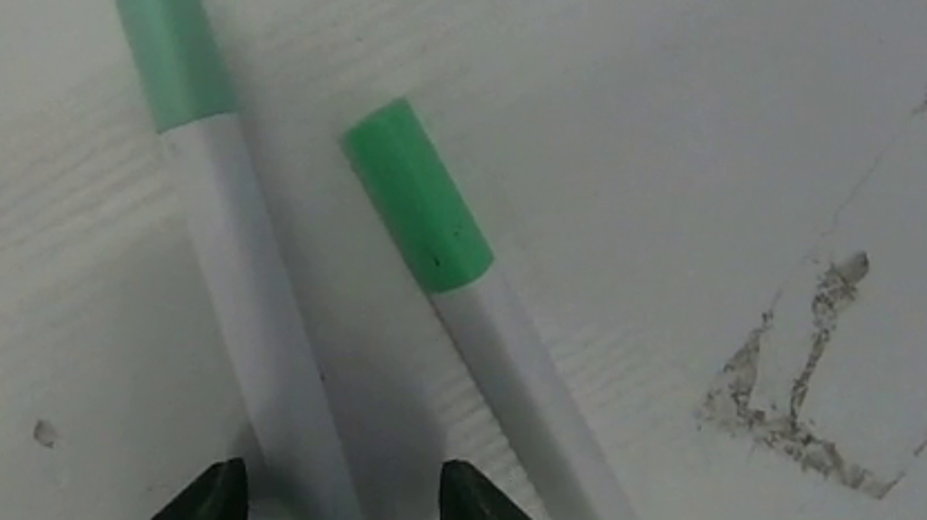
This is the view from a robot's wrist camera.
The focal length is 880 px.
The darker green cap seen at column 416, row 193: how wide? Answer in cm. Around 1.2 cm, I'd say.
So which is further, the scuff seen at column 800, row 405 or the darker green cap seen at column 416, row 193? The scuff is more distant.
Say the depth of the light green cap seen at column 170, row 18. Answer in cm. It's 13.2 cm away.
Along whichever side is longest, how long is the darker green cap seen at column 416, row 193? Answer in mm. Looks like 31 mm.
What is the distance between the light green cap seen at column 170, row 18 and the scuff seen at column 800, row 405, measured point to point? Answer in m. Straight line: 0.129 m.
